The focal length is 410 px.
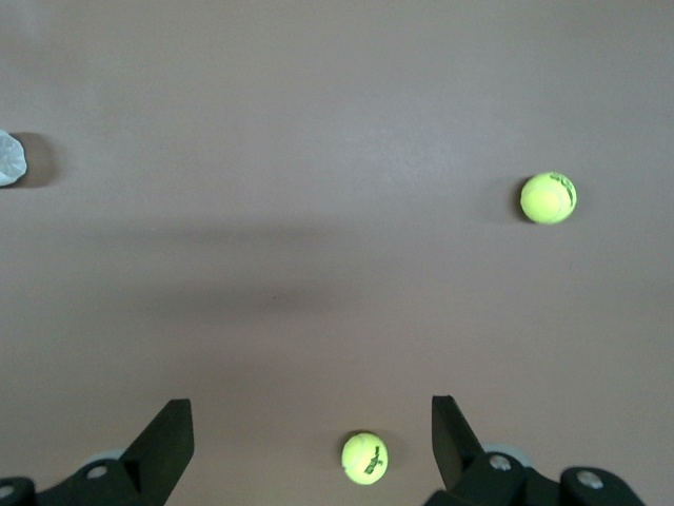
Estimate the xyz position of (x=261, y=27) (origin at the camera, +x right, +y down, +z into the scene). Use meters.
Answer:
(-0.102, -0.295, 0.527)

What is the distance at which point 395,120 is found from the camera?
1.788 ft

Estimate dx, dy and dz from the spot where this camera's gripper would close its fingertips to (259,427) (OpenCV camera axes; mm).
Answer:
(-113, 208, 466)

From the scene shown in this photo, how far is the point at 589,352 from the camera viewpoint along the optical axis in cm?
60.0

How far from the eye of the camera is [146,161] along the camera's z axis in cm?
56.0

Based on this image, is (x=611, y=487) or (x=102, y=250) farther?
(x=102, y=250)

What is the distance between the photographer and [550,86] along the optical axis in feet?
1.752

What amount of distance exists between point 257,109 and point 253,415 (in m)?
0.452

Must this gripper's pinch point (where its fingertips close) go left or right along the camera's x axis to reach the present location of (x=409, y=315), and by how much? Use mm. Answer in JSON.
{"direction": "right", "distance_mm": 112}

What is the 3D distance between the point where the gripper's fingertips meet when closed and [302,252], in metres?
0.422

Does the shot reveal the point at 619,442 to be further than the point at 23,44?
Yes

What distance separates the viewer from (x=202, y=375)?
2.020 ft

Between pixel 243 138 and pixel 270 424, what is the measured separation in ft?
1.402

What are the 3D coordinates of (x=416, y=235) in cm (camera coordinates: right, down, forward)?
(10.8, -2.7, 57.3)

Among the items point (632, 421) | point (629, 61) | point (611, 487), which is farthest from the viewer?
point (632, 421)

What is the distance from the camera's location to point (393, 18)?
20.56 inches

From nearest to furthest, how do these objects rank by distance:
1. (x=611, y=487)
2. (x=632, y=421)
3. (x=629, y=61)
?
(x=611, y=487), (x=629, y=61), (x=632, y=421)

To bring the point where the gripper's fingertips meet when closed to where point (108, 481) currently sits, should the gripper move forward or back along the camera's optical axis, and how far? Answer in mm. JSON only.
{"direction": "back", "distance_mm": 65}

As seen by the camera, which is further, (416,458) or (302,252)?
(416,458)

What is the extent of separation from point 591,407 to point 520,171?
37.8 centimetres

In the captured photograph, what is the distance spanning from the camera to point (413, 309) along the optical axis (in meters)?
0.592

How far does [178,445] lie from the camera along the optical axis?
13.8 cm

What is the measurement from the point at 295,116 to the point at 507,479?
0.518m

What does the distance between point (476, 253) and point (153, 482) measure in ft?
1.721

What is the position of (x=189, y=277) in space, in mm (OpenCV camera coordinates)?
(-218, 33, 588)

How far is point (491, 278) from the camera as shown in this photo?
58.2 cm

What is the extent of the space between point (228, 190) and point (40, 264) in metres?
0.300
